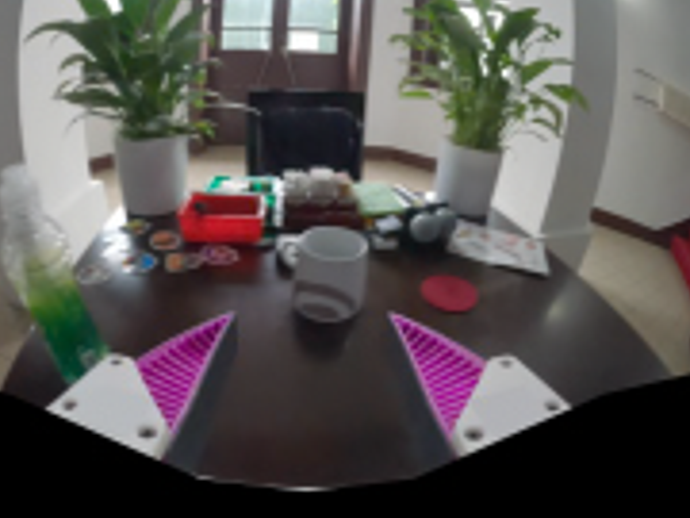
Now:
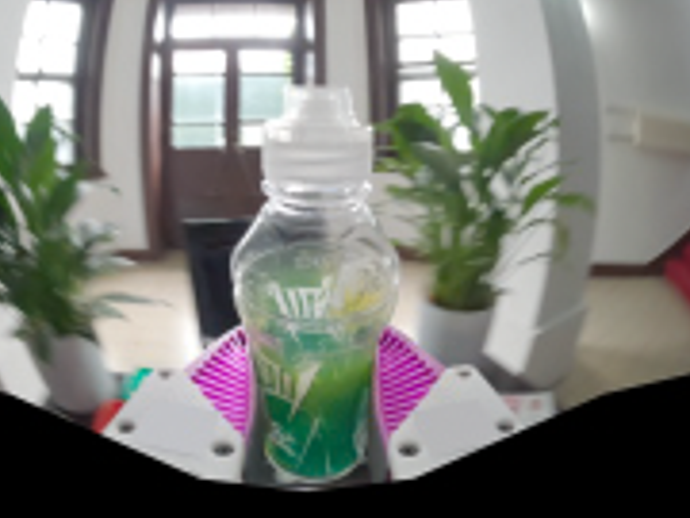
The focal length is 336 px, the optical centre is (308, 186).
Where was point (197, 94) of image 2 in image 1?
[247, 0]
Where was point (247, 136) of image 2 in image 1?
[294, 41]
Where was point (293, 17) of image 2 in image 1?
out of view
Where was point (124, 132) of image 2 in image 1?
hidden
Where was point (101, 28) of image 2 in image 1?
out of view
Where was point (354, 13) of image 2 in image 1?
out of view
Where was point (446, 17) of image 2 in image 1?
out of view
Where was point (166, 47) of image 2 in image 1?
out of view
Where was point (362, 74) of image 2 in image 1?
out of view
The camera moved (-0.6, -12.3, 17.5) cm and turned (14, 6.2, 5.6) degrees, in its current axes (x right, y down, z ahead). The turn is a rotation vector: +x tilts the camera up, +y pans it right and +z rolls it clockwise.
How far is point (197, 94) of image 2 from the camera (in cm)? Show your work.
In image 1: (247, 0)
Lens distortion: too large to triangulate
Depth by eye ≈ 332.8 cm
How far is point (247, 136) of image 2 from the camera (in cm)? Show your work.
In image 1: (294, 41)
Lens distortion: too large to triangulate
Depth by eye ≈ 346.7 cm
